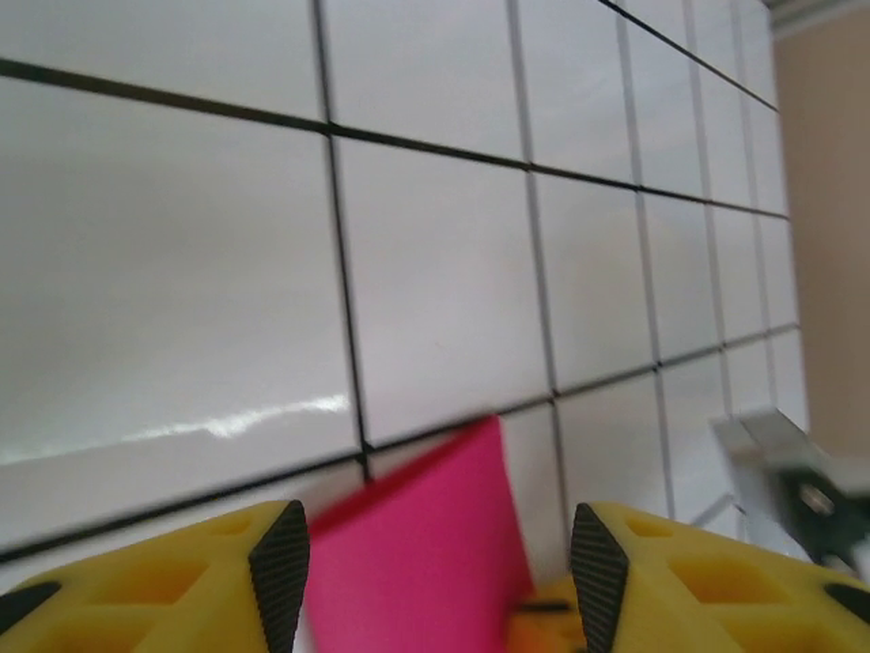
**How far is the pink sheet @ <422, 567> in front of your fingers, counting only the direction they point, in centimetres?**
5.4 centimetres more.

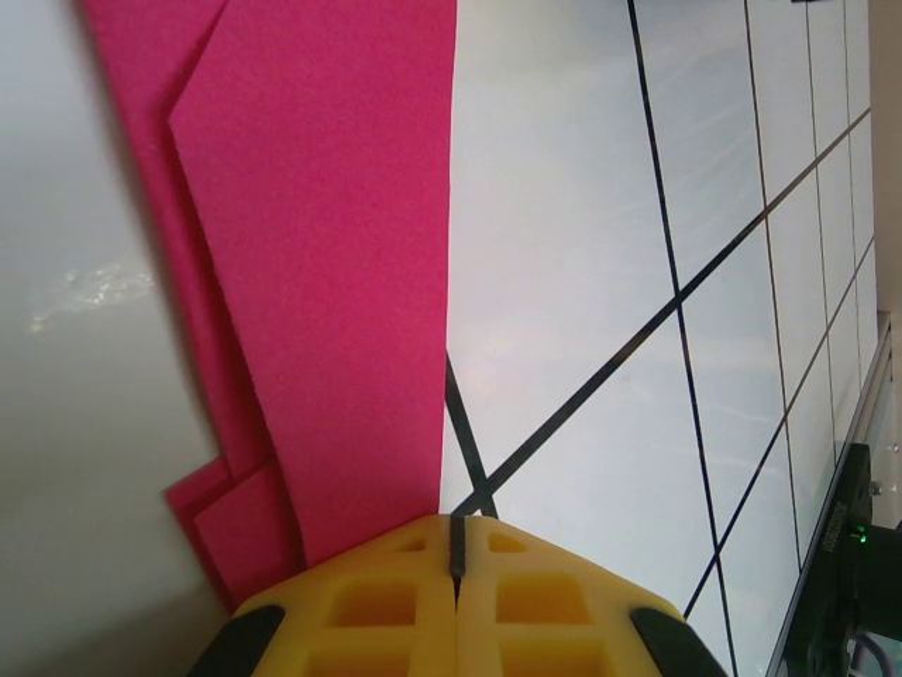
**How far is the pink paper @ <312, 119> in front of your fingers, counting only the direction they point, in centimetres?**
1.0 centimetres more.

